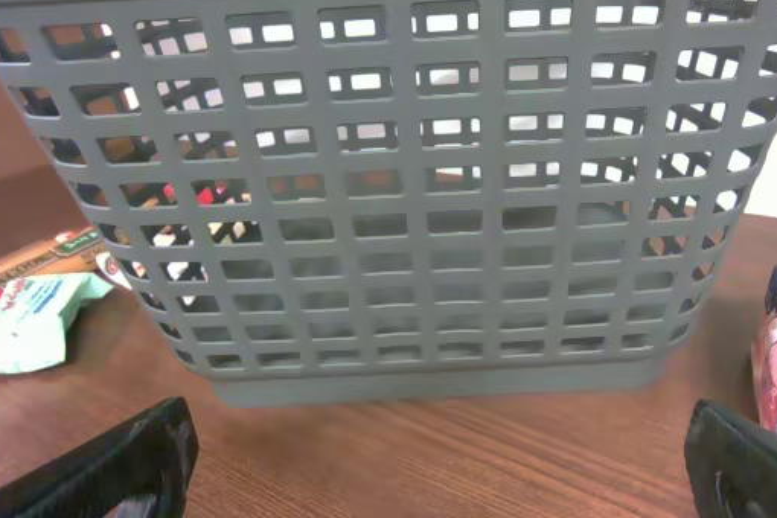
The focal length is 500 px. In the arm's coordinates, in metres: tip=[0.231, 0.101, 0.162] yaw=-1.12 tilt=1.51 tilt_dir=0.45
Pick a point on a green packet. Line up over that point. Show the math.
Green packet: pixel (11, 342)
Spot straight below the gripper: below the image
Offset right in the image ≈ -0.333 m
Offset up in the image ≈ 0.219 m
Image right, in the arm's axes = (cos(yaw), sin(yaw)) = (cos(-1.12), sin(-1.12)) = (0.436, -0.900)
Image up, in the arm's axes = (-sin(yaw), cos(yaw)) = (0.900, 0.436)
Move = offset right * image right + offset up * image up = -0.333 * (0.436, -0.900) + 0.219 * (0.900, 0.436) = (0.052, 0.395) m
Target = tip + move = (0.231, 0.101) + (0.052, 0.395) = (0.283, 0.496) m
Distance to move = sqrt(0.052^2 + 0.395^2) = 0.398 m
Lined up before the move (within 0.02 m)? 0.398 >= 0.02, so no
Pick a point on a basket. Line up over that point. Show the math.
Basket: pixel (407, 168)
Spot straight below the gripper: below the image
Offset right in the image ≈ -0.014 m
Offset up in the image ≈ 0.126 m
Image right, in the arm's axes = (cos(yaw), sin(yaw)) = (cos(-1.12), sin(-1.12)) = (0.436, -0.900)
Image up, in the arm's axes = (-sin(yaw), cos(yaw)) = (0.900, 0.436)
Move = offset right * image right + offset up * image up = -0.014 * (0.436, -0.900) + 0.126 * (0.900, 0.436) = (0.107, 0.068) m
Target = tip + move = (0.231, 0.101) + (0.107, 0.068) = (0.338, 0.169) m
Distance to move = sqrt(0.107^2 + 0.068^2) = 0.127 m
Lined up before the move (within 0.02 m)? 0.127 >= 0.02, so no
